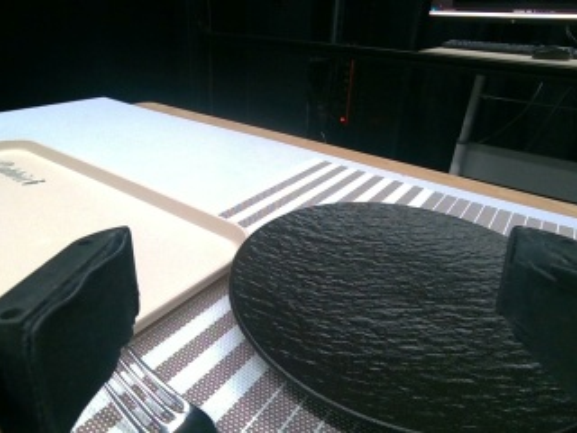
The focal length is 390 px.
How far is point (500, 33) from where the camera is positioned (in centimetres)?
140.5

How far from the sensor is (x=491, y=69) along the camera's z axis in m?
1.039

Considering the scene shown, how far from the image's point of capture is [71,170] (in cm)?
40.8

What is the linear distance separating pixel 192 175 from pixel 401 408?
0.326m

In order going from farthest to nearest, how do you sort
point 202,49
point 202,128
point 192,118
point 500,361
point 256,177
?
point 202,49 > point 192,118 > point 202,128 > point 256,177 > point 500,361

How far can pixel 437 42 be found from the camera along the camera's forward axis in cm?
153.6

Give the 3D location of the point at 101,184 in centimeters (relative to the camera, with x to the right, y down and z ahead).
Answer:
(-18.2, -3.1, 37.8)

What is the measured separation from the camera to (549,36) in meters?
1.325

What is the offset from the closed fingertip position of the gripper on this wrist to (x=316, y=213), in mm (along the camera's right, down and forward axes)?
(15, -9, 199)

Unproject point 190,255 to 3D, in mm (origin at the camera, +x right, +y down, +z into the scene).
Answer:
(-71, 28, 280)

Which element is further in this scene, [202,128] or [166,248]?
[202,128]

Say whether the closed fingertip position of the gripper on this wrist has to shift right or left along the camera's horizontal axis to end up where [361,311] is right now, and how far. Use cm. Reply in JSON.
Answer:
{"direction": "right", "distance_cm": 3.6}

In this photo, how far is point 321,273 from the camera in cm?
25.8

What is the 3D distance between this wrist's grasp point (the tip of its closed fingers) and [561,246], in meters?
0.059

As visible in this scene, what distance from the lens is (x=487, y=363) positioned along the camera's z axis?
195 mm

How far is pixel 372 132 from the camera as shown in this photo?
5.872 feet

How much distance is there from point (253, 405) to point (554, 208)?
41.1 cm

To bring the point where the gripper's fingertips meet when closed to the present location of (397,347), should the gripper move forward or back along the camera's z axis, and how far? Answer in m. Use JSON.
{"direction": "forward", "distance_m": 0.092}

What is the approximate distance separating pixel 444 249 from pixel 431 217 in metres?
0.037

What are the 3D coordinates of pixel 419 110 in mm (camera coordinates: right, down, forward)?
(550, -445, 1662)

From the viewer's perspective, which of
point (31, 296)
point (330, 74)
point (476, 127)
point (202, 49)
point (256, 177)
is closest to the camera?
point (31, 296)

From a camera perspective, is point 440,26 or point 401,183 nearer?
point 401,183

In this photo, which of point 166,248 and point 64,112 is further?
point 64,112

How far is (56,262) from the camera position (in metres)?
0.071

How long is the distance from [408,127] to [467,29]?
42.0 centimetres

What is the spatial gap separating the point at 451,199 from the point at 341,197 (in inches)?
4.50

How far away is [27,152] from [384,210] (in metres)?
0.410
